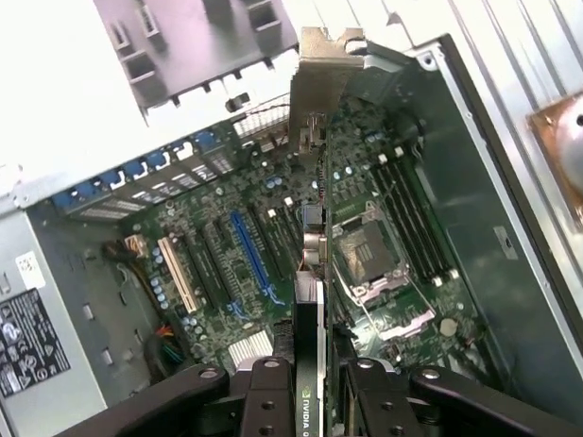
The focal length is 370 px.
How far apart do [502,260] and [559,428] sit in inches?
10.69

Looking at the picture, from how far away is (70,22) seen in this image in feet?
1.46

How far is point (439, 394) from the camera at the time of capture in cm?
9.1

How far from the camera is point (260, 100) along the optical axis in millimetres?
273

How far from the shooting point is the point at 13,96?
17.18 inches

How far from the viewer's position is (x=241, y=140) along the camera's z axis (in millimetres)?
381

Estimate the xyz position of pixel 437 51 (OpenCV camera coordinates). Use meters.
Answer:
(0.110, -0.126, 0.279)

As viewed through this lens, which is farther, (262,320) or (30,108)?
(30,108)

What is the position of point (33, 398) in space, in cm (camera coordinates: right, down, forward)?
(-18.3, 12.8, 26.1)

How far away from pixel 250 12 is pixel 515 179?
322 mm

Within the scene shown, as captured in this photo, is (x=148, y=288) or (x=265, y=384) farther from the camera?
(x=148, y=288)

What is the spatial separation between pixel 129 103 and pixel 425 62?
33.5cm

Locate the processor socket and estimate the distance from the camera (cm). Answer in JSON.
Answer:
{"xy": [370, 255], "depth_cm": 41.6}

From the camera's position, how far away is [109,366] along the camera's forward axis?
286mm

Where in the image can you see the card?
(313, 274)

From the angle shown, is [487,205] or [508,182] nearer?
[508,182]

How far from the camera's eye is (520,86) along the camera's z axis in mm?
456

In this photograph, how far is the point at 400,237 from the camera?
1.374 ft

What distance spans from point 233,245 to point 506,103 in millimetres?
374
